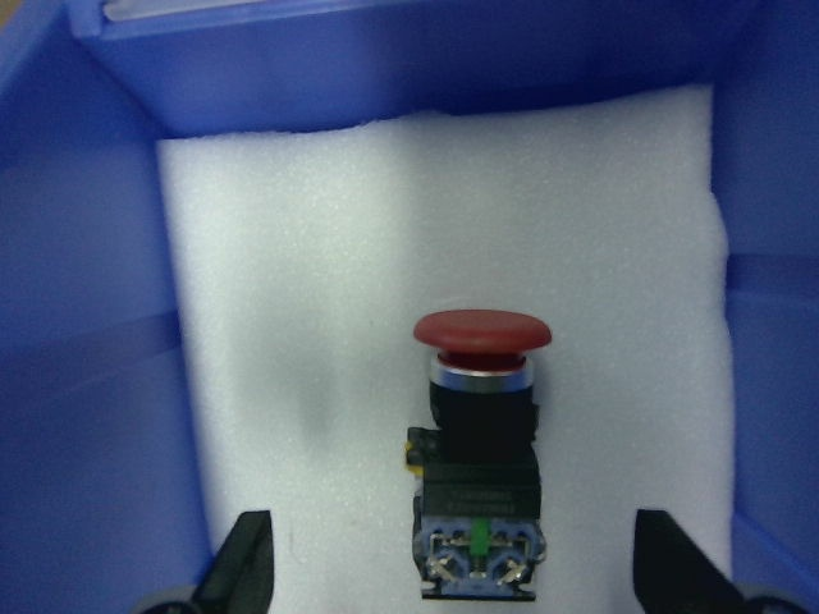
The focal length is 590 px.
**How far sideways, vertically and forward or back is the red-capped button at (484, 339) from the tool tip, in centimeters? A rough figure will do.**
Right 1 cm, then up 5 cm, then back 0 cm.

